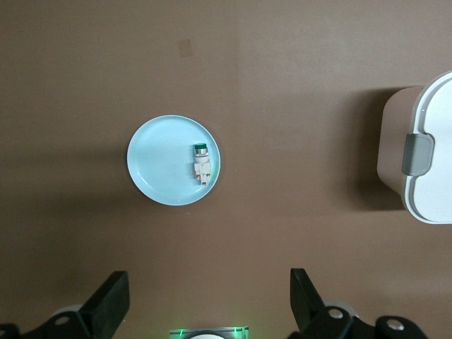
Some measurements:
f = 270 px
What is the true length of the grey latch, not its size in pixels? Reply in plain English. The estimate for the length of the grey latch is 65 mm.
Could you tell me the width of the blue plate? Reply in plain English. The real-world width of the blue plate is close to 184 mm.
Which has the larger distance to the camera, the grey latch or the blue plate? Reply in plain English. Between the grey latch and the blue plate, the greater distance from the camera belongs to the blue plate.
